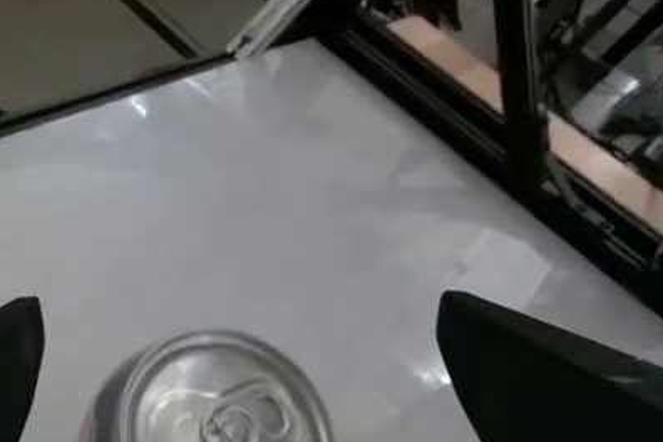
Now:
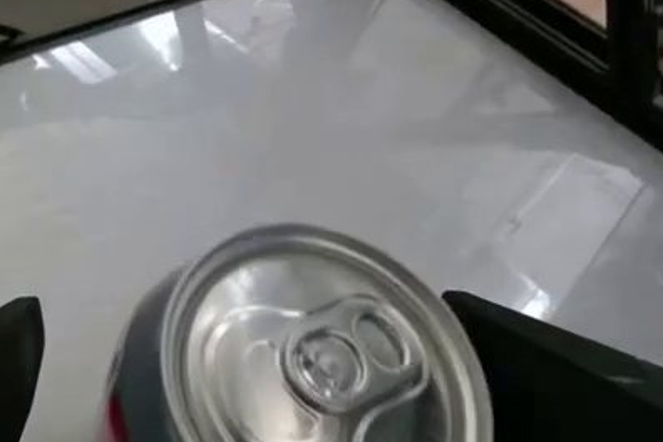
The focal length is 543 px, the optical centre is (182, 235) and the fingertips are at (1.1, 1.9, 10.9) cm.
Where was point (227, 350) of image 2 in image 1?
[164, 420]
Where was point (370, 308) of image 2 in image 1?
[266, 392]
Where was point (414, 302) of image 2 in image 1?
[298, 386]
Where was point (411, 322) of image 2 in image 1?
[294, 400]
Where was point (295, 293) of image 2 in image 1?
[214, 380]
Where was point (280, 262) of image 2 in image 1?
[208, 355]
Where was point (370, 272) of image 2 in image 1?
[269, 364]
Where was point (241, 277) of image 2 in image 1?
[179, 365]
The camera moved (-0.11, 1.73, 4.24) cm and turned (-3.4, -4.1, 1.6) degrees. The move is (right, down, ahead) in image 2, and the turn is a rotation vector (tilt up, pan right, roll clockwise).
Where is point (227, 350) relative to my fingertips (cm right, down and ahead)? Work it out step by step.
Match in image 1: (164, 420)
Lens distortion: small
With the camera's turn undone = (164, 420) rotated by (3.4, 4.1, -1.6) degrees = (207, 385)
Disparity in y = 385 - 350 = 35 px
Pixels from centre = 385 - 235 = 150 px
Depth = (focal length * move down - pixels from centre * move ahead) / disparity = (543 * 1.73 - 150 * 4.24) / 35 = (939.39 - 636) / 35 = 303.39 / 35 = 8.7 cm
Right of the camera = (x - centre x) * depth / focal length = (227 - 182) * 8.7 / 543 = 0.7 cm
Down from the camera = (y - centre y) * depth / focal length = (350 - 235) * 8.7 / 543 = 1.8 cm
From the fingertips = (right, down, depth) - fingertips = (0.7, 1.8, 8.7) - (1.1, 1.9, 10.9) = (-0.4, -0.1, -2.2) cm
Between the fingers? yes
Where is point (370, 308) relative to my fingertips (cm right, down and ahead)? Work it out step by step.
Match in image 1: (266, 392)
Lens distortion: small
With the camera's turn undone = (266, 392) rotated by (3.4, 4.1, -1.6) degrees = (309, 357)
Disparity in x = 309 - 370 = -61 px
Pixels from centre = 309 - 182 = 127 px
Depth = (focal length * move right - pixels from centre * move ahead) / disparity = (543 * (-0.11) - 127 * 4.24) / (-61) = (-59.73 - 538.48) / (-61) = -598.21 / (-61) = 9.8 cm
Right of the camera = (x - centre x) * depth / focal length = (370 - 182) * 9.8 / 543 = 3.4 cm
Down from the camera = (y - centre y) * depth / focal length = (308 - 235) * 9.8 / 543 = 1.3 cm
From the fingertips = (right, down, depth) - fingertips = (3.4, 1.3, 9.8) - (1.1, 1.9, 10.9) = (2.3, -0.6, -1.1) cm
Between the fingers? maybe
